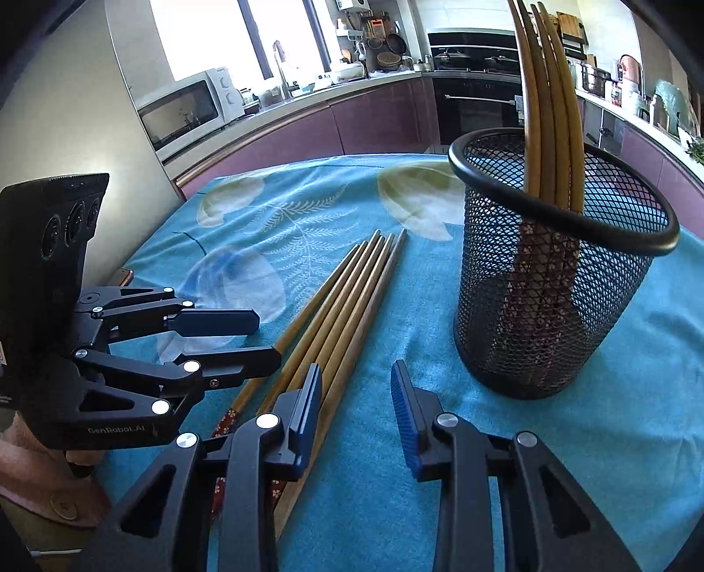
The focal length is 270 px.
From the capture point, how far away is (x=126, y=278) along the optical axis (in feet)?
0.895

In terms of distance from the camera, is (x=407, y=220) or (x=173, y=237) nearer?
(x=407, y=220)

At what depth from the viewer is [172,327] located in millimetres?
135

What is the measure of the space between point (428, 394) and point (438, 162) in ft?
0.800

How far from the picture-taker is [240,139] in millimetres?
612

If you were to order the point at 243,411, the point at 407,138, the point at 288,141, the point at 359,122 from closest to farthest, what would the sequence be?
the point at 243,411, the point at 288,141, the point at 359,122, the point at 407,138

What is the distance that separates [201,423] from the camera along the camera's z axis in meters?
0.131

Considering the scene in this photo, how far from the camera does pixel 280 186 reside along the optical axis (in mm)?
308

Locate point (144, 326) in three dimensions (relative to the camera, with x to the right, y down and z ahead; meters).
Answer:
(-0.125, 0.013, 0.125)

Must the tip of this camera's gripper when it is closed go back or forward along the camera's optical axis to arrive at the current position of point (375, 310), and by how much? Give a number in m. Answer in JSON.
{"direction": "forward", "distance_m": 0.030}

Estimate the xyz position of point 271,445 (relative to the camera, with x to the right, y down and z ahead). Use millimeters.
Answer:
(-24, 41, 68)

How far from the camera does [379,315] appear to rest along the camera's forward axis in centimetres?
15.7

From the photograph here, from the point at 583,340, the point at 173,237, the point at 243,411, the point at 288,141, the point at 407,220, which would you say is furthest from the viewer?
the point at 288,141

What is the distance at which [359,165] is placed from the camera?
28.0 cm

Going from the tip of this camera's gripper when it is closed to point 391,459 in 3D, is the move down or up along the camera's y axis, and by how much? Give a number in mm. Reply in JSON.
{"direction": "down", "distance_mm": 31}

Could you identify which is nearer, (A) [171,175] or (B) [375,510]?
(B) [375,510]

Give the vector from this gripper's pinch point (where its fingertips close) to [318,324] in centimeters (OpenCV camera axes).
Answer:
(-2.2, -2.4, 2.9)

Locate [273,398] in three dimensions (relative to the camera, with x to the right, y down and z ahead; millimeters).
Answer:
(-43, 50, 132)

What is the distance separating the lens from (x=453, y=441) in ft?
0.218

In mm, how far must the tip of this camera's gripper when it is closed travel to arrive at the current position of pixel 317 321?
46

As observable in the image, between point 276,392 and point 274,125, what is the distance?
0.853 metres

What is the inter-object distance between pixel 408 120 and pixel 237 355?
2042 mm

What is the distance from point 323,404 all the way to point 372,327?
5.2 cm

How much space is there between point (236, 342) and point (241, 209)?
0.217 m

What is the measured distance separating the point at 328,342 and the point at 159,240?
36.6 centimetres

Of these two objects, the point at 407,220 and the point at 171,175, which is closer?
the point at 407,220

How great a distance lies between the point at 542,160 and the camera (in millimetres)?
78
